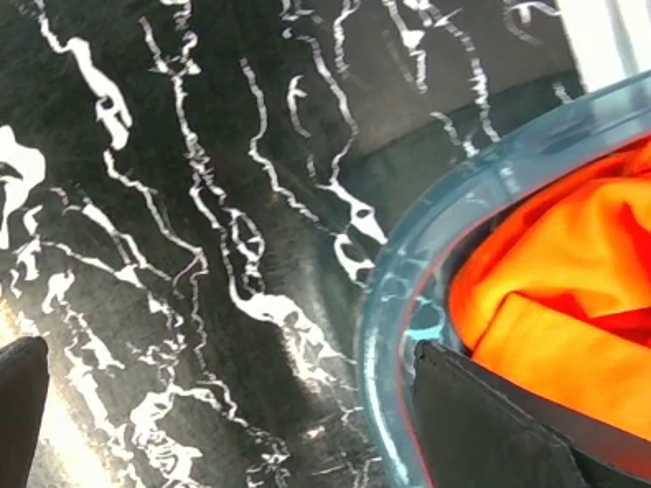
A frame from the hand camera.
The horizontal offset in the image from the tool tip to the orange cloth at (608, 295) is seventeen centimetres to the right.
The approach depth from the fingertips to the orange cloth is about nine centimetres.
